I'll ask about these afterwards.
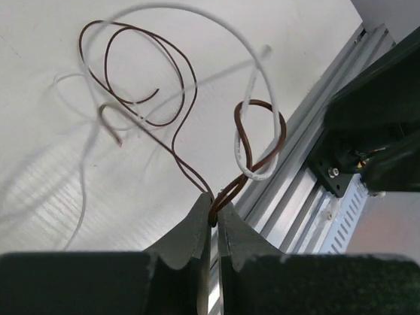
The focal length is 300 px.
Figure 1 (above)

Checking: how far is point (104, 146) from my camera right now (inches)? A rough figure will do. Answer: Point (104, 146) appears at a camera distance of 9 inches.
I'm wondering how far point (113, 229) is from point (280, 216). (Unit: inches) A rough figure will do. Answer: The direct distance between point (280, 216) and point (113, 229) works out to 7 inches.
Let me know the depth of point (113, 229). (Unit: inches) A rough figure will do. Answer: The picture puts point (113, 229) at a depth of 9 inches.
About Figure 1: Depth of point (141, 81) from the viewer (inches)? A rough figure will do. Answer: The camera is separated from point (141, 81) by 10 inches.
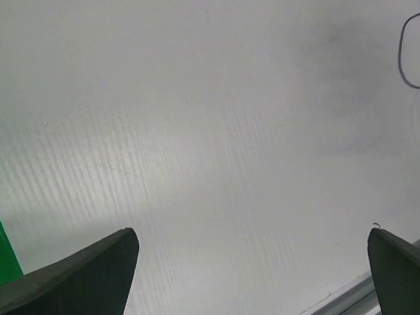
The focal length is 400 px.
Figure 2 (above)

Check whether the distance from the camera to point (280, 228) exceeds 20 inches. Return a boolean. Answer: False
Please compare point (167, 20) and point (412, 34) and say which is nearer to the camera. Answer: Between point (412, 34) and point (167, 20), the nearer to the camera turns out to be point (167, 20).
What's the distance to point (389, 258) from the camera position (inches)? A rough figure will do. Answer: The camera's distance to point (389, 258) comes out to 5 inches.
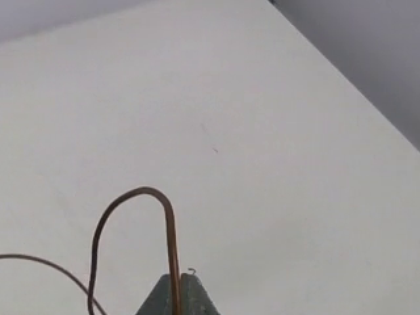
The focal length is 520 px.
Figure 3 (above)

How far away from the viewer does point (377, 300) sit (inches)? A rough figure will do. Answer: Relative to the camera, point (377, 300) sits at a depth of 24 inches.
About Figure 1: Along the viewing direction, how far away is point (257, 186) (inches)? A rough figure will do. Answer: Measured from the camera, point (257, 186) is 12 inches away.
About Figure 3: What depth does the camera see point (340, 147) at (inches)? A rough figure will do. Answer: In camera coordinates, point (340, 147) has a depth of 30 inches.
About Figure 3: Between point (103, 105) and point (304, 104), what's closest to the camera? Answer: Checking point (103, 105) against point (304, 104), the one with less depth is point (103, 105).
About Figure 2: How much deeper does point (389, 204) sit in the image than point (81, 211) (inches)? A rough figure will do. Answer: Measured from the camera, point (389, 204) sits behind point (81, 211) by 6 inches.
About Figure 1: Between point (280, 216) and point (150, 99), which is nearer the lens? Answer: Looking at point (150, 99) and point (280, 216), what sits nearer the lens is point (150, 99).
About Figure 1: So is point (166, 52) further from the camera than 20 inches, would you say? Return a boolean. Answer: False
